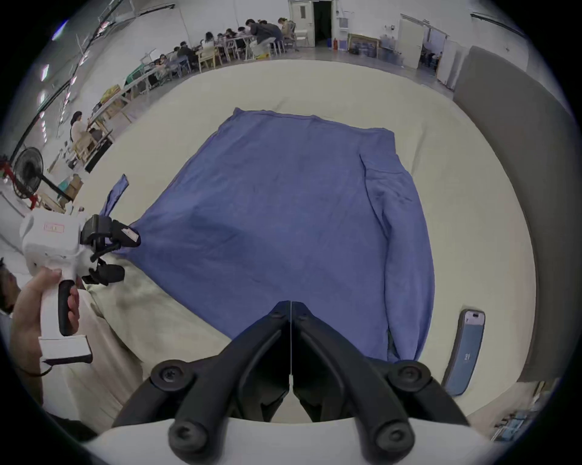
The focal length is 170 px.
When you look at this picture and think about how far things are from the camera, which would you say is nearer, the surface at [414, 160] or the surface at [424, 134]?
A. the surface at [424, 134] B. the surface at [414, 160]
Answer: B
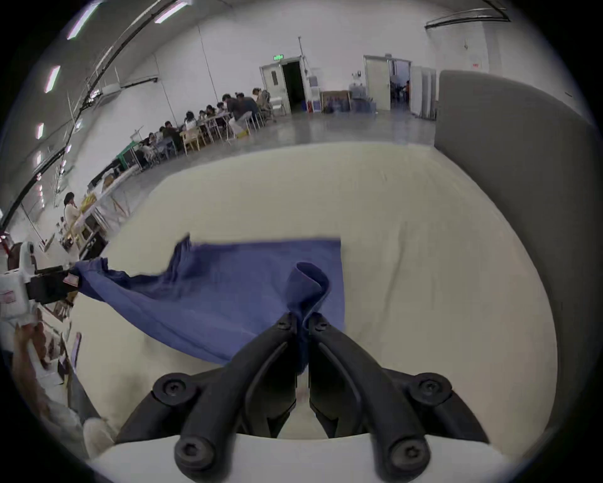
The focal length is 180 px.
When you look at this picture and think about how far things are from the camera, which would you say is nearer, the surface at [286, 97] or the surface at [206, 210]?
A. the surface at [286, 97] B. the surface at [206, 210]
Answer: B
